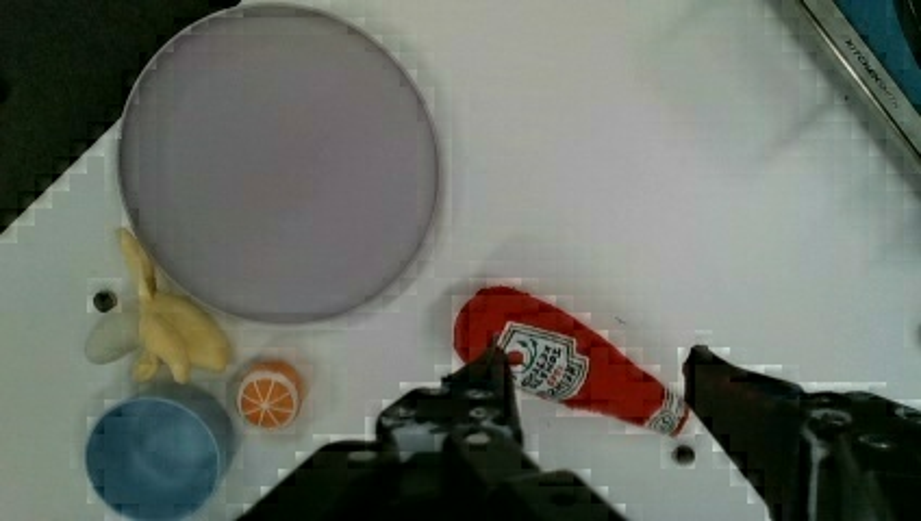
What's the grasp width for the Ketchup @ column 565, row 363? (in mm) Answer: Something like 61 mm.
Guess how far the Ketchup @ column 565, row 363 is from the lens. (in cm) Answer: The Ketchup @ column 565, row 363 sits about 50.8 cm away.
